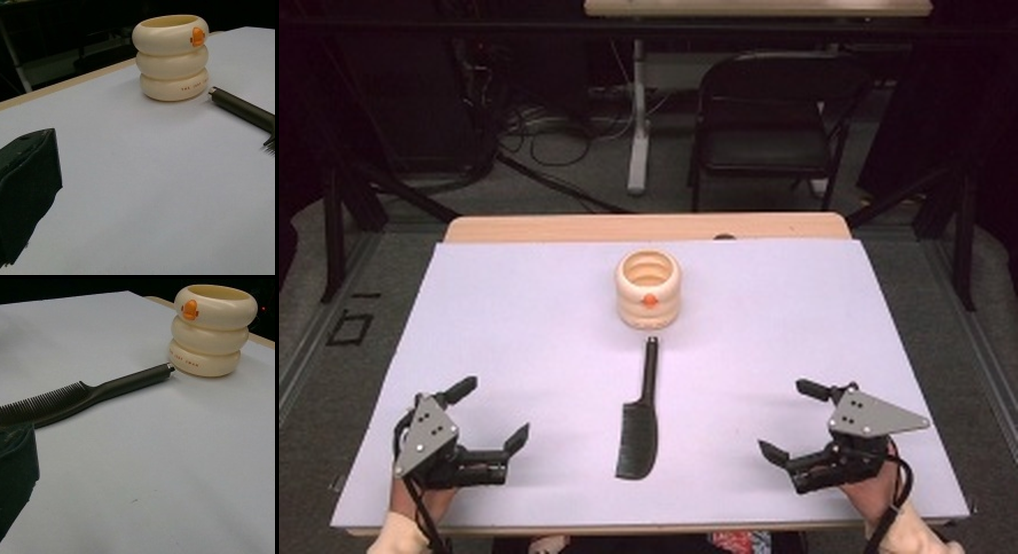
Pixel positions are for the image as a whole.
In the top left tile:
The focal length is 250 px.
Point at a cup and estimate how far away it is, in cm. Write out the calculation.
Position in the image: (171, 56)
Edges: (137, 58), (207, 58)
Apparent span = 207 - 137 = 70 px
Physical span ~ 9.5 cm
Depth = focal length * physical span / apparent span = 250 * 9.5 / 70 = 33.9 cm
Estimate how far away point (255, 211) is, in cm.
18.9
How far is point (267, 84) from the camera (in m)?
0.37
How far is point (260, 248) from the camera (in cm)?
16.5
